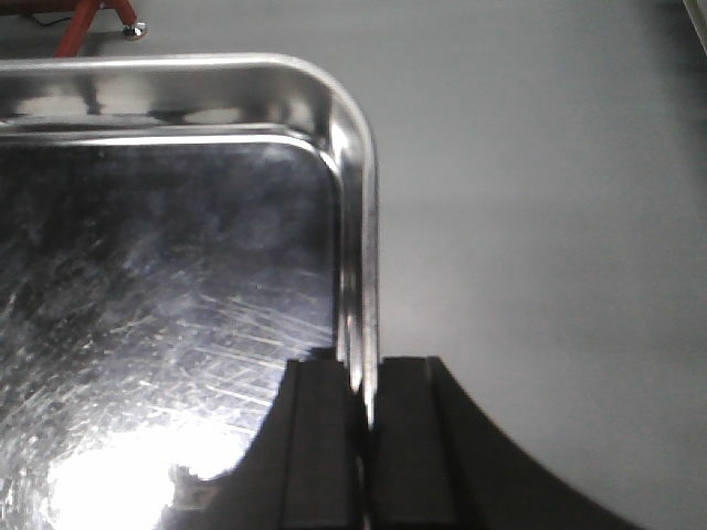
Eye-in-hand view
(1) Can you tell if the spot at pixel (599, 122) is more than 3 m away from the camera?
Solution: no
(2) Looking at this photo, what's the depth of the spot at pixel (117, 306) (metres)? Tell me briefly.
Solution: Estimated at 0.197 m.
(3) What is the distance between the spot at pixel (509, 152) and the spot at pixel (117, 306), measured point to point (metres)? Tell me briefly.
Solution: Somewhere around 1.250 m.
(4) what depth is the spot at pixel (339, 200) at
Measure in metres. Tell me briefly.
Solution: Around 0.189 m.
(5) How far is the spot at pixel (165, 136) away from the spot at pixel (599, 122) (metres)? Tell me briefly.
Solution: Looks like 1.407 m.
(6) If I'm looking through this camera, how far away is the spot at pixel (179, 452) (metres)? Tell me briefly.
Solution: Looks like 0.173 m.
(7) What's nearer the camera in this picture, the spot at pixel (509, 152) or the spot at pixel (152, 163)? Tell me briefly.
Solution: Should be the spot at pixel (152, 163).
